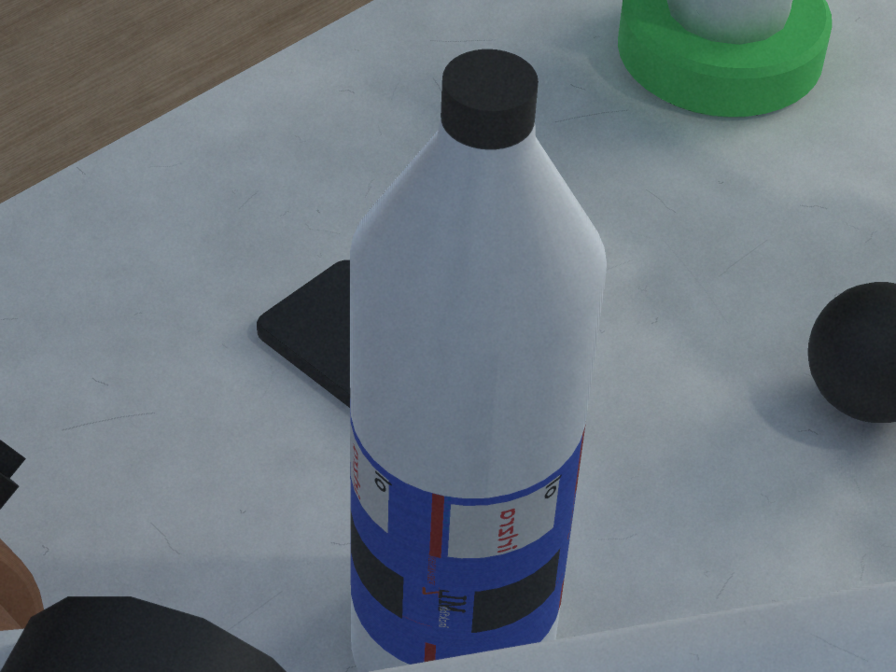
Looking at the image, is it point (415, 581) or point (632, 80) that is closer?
point (415, 581)

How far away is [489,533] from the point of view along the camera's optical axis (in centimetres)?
69.8

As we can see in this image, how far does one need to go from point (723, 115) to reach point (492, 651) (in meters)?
0.613

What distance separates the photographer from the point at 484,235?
61.1 cm

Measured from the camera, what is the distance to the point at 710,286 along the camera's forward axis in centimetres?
97.5

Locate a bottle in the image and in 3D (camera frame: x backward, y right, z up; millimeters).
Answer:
(469, 381), at (-635, 7, -15)

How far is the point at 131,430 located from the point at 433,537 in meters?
0.244

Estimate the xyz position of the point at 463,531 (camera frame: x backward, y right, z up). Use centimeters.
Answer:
(-69.6, 0.6, -7.1)

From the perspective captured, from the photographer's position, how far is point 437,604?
2.400ft

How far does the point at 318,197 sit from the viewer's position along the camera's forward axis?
1.009 meters

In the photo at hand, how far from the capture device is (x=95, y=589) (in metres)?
0.836

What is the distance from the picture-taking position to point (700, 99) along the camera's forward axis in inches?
41.47

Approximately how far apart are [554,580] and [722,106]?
390 millimetres

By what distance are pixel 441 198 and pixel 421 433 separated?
0.303 feet

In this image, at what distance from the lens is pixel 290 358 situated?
0.925 m

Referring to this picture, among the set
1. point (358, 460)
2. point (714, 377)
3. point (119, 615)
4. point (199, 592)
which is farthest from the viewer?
point (714, 377)

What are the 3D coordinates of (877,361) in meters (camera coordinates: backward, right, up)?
(-0.870, 0.196, -0.012)

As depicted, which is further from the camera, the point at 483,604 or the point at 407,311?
the point at 483,604
